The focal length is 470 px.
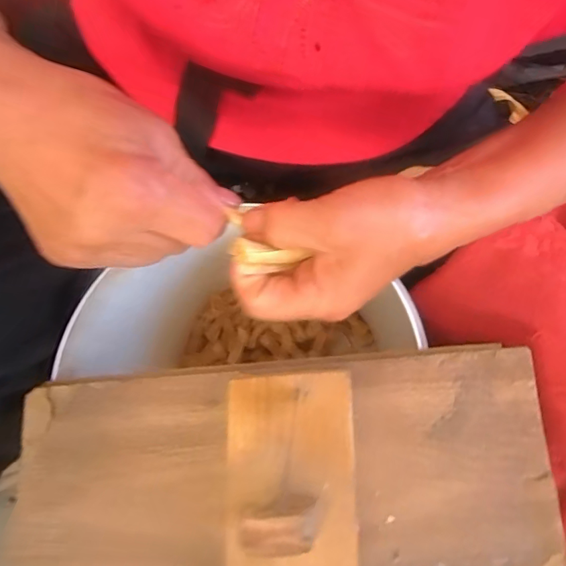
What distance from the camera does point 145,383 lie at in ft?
1.273

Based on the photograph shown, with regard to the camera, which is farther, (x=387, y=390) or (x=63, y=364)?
(x=63, y=364)

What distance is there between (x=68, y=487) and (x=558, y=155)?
396 millimetres

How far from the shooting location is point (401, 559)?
1.127 feet

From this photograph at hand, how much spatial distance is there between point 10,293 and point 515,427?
1.259ft

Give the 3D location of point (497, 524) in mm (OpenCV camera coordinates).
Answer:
(156, 172, 336)

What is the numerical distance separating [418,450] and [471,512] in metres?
0.055

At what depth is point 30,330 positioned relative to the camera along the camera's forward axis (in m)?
0.391

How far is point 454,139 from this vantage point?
41.9 centimetres

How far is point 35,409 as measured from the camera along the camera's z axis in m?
0.395

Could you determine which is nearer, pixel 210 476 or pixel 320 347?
pixel 210 476

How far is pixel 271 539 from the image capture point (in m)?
0.240

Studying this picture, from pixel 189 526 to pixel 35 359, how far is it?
0.575 feet

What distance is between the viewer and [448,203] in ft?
0.734

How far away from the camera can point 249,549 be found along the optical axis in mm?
242

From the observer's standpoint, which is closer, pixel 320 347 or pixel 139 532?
pixel 139 532

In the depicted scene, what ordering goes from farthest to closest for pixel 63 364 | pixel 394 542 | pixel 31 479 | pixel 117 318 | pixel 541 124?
pixel 117 318 → pixel 63 364 → pixel 31 479 → pixel 394 542 → pixel 541 124

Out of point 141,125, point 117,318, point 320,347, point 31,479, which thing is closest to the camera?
point 141,125

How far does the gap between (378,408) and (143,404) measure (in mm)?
180

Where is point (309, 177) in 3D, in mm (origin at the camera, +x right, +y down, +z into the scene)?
(33, -123, 533)

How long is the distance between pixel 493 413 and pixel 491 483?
4.9 centimetres

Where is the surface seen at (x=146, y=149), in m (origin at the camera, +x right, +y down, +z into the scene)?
(-0.060, -0.061, 0.217)

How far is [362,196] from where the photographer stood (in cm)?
21.6
